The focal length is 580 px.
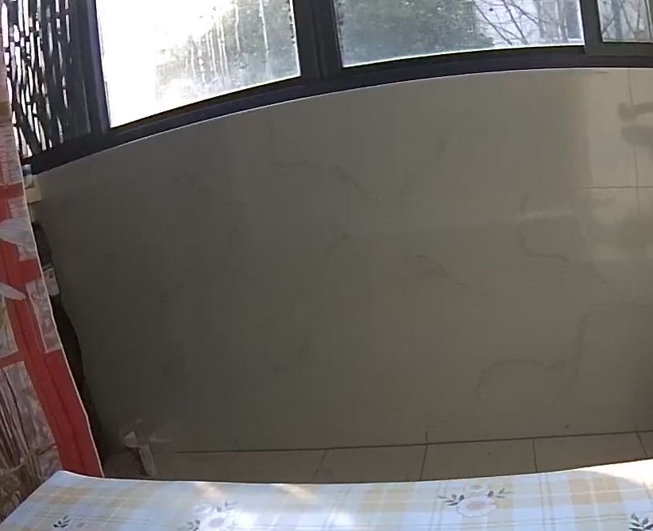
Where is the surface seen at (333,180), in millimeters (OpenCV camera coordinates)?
(14, -220, 1535)

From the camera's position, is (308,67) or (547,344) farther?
(308,67)

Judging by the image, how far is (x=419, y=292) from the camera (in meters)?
1.529

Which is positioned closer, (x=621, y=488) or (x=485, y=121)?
(x=621, y=488)

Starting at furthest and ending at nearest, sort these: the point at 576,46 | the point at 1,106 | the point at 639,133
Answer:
the point at 576,46
the point at 639,133
the point at 1,106

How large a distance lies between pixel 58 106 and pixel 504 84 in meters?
1.460

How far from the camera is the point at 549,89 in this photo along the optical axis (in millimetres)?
1341

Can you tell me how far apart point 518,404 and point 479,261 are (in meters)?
0.404

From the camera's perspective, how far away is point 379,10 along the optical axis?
5.138 feet

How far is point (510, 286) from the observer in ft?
4.790

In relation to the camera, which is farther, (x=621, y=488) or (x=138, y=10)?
(x=138, y=10)

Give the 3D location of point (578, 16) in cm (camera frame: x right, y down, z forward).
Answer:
(63.2, -70.7, 140.4)

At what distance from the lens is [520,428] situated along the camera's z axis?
4.976 ft

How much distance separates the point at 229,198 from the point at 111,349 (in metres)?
0.646

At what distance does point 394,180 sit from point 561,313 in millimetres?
543

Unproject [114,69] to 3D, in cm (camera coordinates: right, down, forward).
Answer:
(-70.9, -67.5, 182.2)

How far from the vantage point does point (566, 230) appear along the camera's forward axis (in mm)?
1394

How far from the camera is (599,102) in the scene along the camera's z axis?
4.306ft

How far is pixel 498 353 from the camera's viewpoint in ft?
4.917

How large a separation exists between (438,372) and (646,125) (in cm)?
85.0

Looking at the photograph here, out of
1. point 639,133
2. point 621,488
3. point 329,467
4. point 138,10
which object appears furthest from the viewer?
point 138,10

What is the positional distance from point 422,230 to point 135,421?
111.7cm

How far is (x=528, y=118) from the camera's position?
4.492 feet
